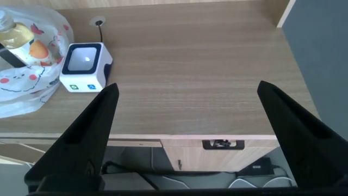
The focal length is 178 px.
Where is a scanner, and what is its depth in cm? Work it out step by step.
Location: (84, 62)
Opposite edges: (86, 42), (86, 92)
Size in pixels = 92 - 42 = 50 px
Actual size ≈ 12.6 cm
Depth = focal length · actual size / size in pixels = 178 · 12.6 / 50 = 44.9 cm
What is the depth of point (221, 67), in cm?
46.7
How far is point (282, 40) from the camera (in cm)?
51.2
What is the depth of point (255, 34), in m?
0.531
